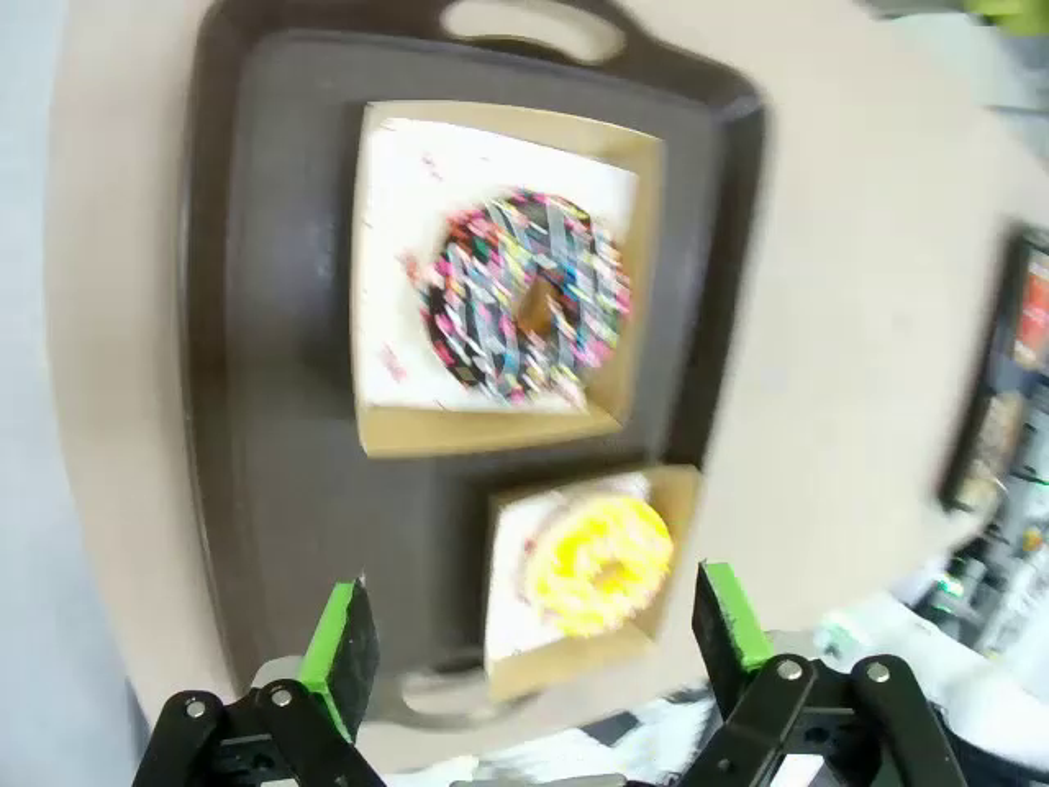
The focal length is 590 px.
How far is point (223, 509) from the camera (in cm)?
25.5
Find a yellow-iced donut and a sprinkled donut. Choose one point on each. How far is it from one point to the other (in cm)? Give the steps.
Yellow-iced donut: pixel (599, 564), depth ~ 33.4 cm
Sprinkled donut: pixel (526, 236), depth ~ 23.7 cm
Difference across the image ~ 16.7 cm
Depth difference = 33.4 - 23.7 = 9.7 cm
Distance = sqrt(difference across the image**2 + depth difference**2) = sqrt(16.7**2 + 9.7**2) = 19.3 cm
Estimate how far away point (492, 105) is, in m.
0.228
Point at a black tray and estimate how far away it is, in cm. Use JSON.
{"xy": [300, 512], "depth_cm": 28.0}
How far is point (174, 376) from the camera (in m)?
0.231
